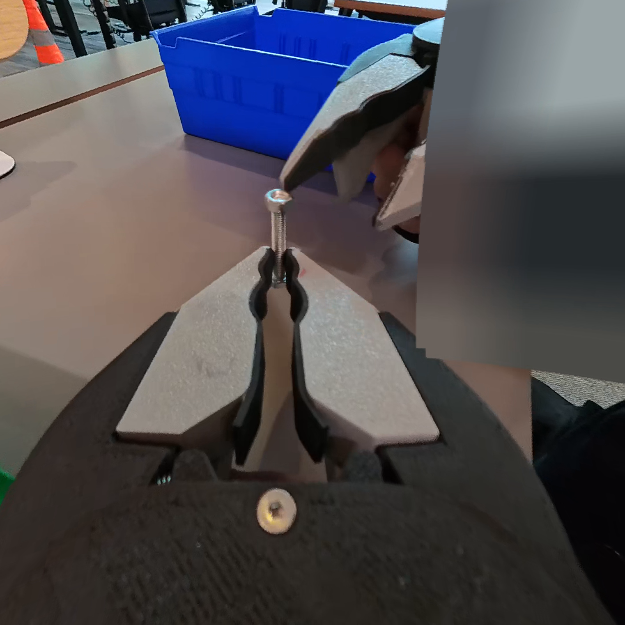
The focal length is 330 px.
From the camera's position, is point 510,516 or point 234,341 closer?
point 510,516

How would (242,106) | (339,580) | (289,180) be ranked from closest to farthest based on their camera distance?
1. (339,580)
2. (289,180)
3. (242,106)

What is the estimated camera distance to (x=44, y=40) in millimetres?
1240

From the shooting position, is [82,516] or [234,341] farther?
[234,341]

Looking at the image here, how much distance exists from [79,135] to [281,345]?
14.60 inches

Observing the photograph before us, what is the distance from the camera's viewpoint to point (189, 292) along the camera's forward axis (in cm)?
22.6

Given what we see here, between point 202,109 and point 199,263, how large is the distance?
21.2 cm

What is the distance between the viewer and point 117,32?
8.524 ft

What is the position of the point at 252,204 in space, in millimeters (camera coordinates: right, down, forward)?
(-58, -101, 296)

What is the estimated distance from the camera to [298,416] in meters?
0.08

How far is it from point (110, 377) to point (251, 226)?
224 millimetres

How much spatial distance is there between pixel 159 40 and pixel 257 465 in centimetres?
39.4

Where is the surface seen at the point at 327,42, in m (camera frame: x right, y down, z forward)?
(0.018, -0.357, 0.408)

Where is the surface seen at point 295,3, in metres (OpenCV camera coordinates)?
(-0.102, -1.732, 1.692)

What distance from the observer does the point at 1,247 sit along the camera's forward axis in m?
0.23

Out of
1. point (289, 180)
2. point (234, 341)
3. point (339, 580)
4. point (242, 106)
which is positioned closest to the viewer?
point (339, 580)

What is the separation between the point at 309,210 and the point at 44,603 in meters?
0.29

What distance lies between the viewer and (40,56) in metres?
1.28

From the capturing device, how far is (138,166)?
31.8 centimetres

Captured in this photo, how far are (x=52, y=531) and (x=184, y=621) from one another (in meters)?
0.03

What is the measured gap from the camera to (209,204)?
0.29 meters

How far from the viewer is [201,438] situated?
6.6cm
